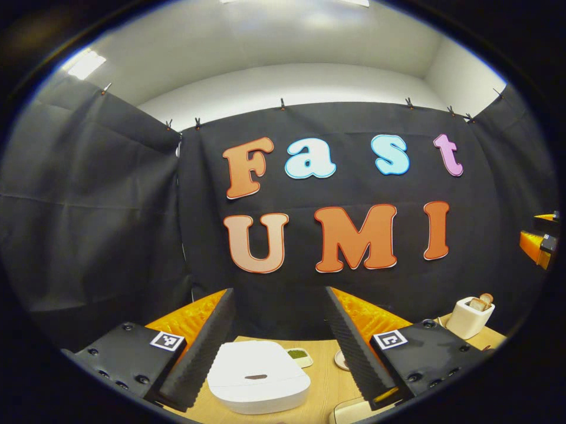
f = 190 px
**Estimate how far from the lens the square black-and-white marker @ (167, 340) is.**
approximately 5.4 cm

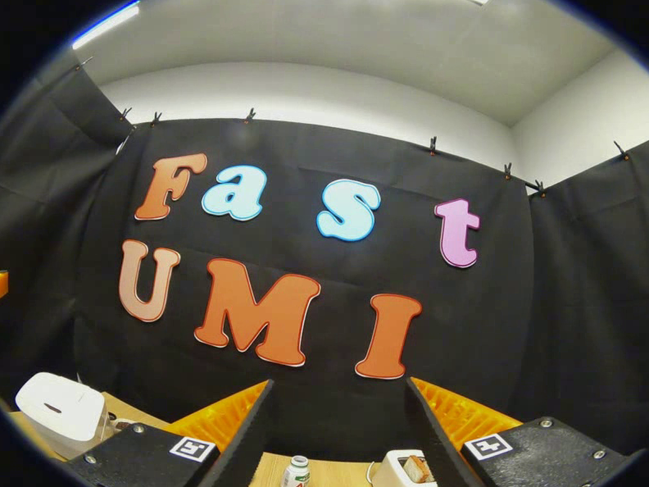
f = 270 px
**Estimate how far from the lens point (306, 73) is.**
approximately 141.2 cm

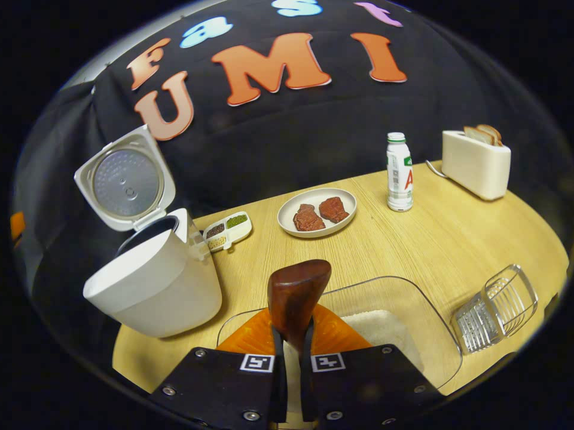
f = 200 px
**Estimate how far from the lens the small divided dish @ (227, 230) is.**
approximately 56.2 cm

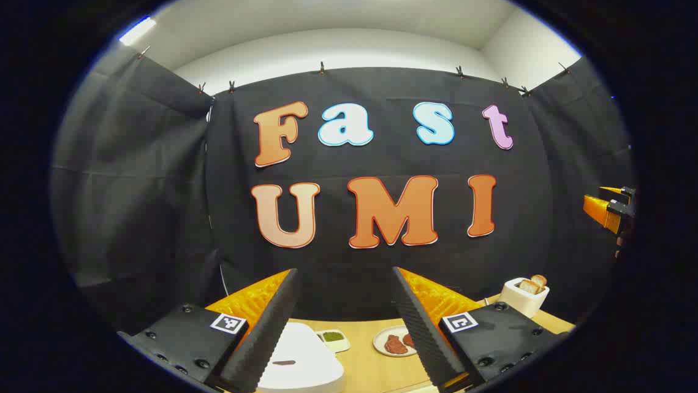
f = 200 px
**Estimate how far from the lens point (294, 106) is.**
approximately 83.9 cm

